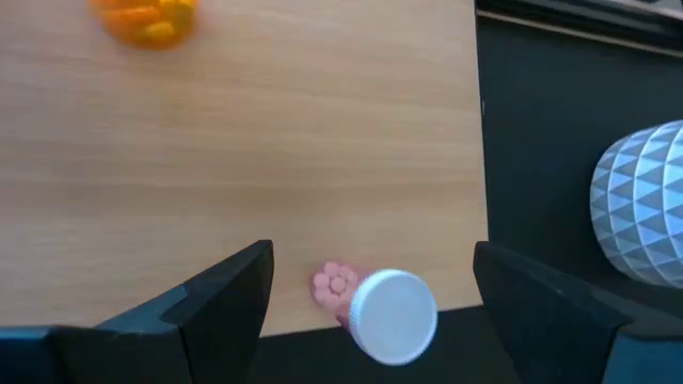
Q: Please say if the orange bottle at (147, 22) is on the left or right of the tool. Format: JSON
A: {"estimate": "left"}
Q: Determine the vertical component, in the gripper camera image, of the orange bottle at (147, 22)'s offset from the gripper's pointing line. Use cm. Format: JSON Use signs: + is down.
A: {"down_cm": -7}
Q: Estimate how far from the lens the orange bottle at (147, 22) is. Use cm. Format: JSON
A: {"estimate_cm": 13}
